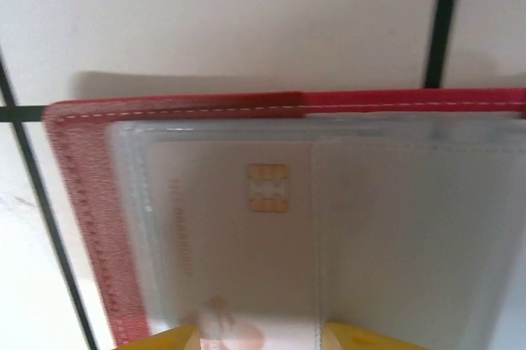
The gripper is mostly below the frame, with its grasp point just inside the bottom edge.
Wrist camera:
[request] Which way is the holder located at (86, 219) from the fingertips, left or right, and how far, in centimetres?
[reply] It's 4.7 centimetres to the left.
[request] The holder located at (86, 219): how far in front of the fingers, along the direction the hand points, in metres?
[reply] The holder located at (86, 219) is 0.015 metres ahead.
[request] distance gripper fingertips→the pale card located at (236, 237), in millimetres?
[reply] Around 31 millimetres to the pale card located at (236, 237).
